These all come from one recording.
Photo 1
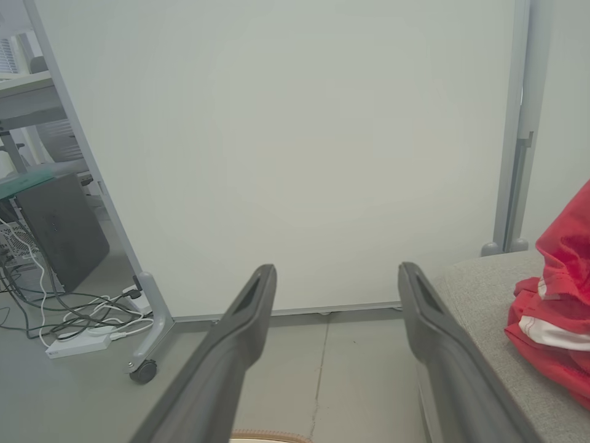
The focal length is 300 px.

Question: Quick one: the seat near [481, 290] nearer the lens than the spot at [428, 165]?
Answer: yes

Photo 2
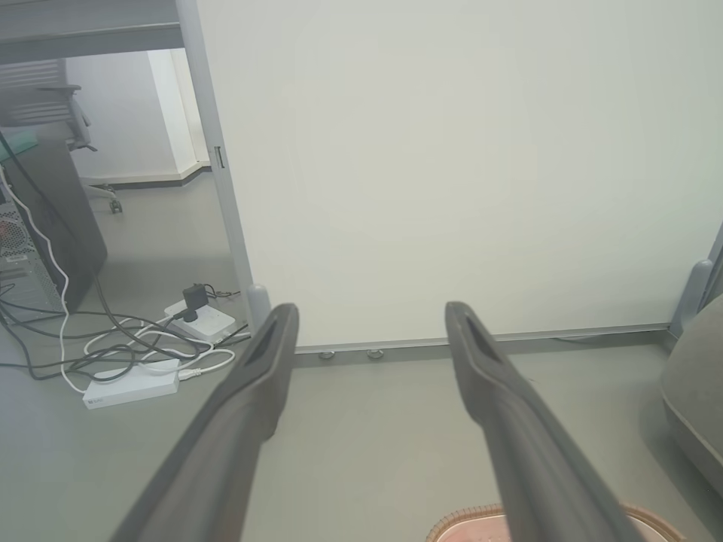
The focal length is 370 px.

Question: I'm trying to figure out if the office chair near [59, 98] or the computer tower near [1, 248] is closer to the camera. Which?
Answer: the computer tower

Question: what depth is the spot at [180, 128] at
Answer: 106.4 inches

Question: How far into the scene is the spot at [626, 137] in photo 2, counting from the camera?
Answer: 24.3 inches

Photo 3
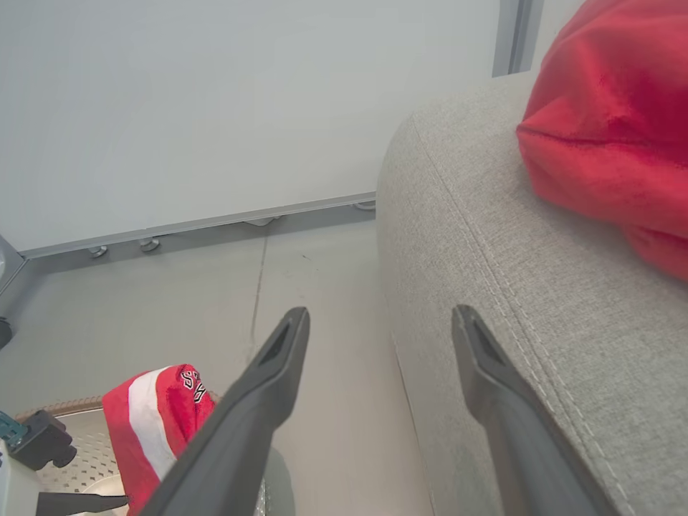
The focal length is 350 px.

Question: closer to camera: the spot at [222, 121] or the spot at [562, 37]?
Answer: the spot at [562, 37]

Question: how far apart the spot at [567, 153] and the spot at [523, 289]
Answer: 2.4 inches

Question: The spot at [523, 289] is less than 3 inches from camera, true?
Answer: no

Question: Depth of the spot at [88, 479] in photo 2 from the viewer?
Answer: 25.2 inches

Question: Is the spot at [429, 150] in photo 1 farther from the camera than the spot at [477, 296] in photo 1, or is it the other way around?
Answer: the spot at [429, 150] in photo 1

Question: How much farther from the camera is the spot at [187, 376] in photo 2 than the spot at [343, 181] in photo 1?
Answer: 5.7 inches

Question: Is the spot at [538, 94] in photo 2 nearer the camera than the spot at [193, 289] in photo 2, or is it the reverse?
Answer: the spot at [538, 94] in photo 2

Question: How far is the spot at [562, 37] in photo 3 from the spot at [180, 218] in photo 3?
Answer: 27.4 inches

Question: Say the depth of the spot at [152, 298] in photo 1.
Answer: 36.3 inches

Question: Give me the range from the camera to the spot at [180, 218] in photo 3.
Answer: 28.4 inches

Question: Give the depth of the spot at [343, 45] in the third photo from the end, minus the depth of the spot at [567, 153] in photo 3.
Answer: 18.5 inches

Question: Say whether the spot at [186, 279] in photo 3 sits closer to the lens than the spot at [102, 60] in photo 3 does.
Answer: no

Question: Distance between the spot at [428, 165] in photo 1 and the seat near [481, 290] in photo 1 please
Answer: 14.5 inches

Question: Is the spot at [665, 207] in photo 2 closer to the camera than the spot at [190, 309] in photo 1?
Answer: yes

